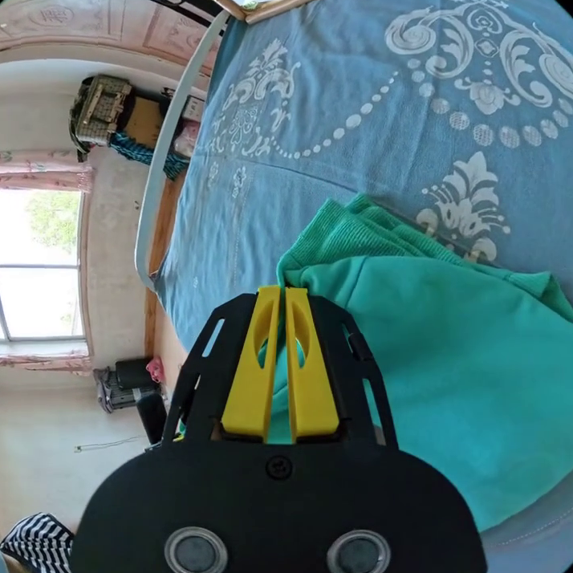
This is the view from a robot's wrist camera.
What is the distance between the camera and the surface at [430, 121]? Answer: The depth is 147 mm.
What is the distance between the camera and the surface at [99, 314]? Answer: The depth is 2465 mm.
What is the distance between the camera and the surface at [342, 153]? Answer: The depth is 217 mm.
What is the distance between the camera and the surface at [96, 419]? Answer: The depth is 2253 mm.
